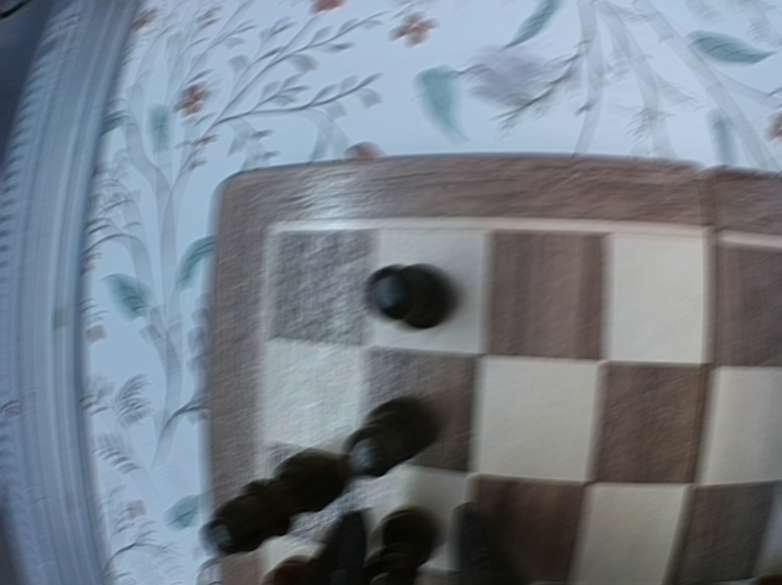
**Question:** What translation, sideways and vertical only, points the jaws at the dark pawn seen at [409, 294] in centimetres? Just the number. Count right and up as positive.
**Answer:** (+0.0, +5.3)

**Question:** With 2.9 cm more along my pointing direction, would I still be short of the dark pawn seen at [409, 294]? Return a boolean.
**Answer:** False

